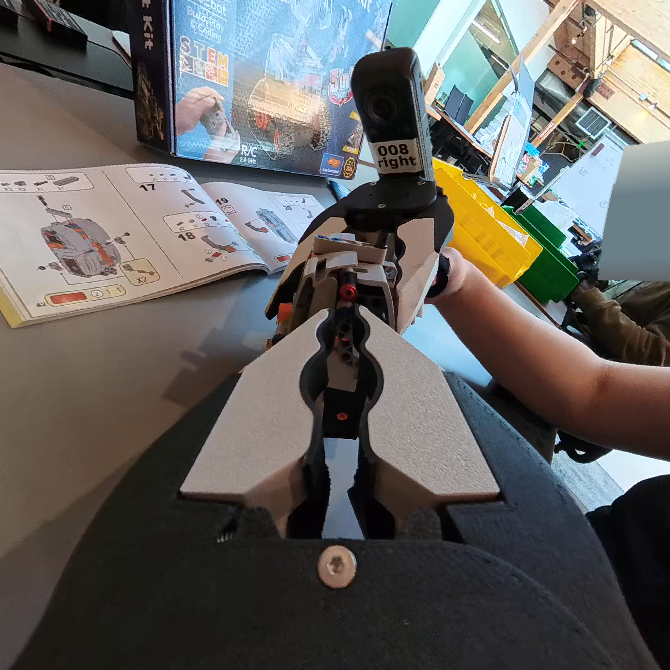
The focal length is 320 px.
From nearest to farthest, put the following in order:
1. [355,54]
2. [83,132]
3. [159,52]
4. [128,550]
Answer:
[128,550] < [159,52] < [83,132] < [355,54]

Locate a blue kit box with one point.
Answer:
(261,57)

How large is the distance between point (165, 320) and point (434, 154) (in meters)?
5.03

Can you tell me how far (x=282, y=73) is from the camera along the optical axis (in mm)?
359

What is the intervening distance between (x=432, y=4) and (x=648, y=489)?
683.6 centimetres

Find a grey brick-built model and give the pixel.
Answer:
(339, 267)

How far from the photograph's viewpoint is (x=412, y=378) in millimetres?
92

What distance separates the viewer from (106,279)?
21.8cm

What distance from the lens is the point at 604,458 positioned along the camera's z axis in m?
2.08

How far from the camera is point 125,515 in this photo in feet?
0.20

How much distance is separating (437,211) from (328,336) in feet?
0.53

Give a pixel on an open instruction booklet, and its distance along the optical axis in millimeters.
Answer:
(85, 238), 229 millimeters

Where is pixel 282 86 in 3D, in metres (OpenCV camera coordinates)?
(-0.056, -0.273, 0.366)

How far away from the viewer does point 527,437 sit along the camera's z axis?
346mm

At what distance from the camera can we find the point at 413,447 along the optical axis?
7.2 cm

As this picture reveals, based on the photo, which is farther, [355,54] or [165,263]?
[355,54]

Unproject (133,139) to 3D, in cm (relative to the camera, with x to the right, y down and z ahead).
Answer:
(-19.7, -19.2, 33.4)

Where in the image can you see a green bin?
(546,254)

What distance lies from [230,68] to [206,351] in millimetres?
276

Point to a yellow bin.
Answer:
(483, 225)

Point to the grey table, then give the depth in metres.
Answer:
(43, 414), 0.160 metres

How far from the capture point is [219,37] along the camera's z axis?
297 mm

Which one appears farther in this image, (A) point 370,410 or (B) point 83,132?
(B) point 83,132
